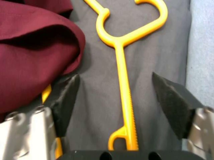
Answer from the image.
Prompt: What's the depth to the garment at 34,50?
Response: Approximately 12.6 centimetres.

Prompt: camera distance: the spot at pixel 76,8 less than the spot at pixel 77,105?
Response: No.

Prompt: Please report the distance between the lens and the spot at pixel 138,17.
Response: Approximately 18.4 centimetres.

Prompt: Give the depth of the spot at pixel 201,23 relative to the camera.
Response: Approximately 15.5 centimetres.

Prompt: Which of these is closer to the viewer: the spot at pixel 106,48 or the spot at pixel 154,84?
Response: The spot at pixel 154,84.

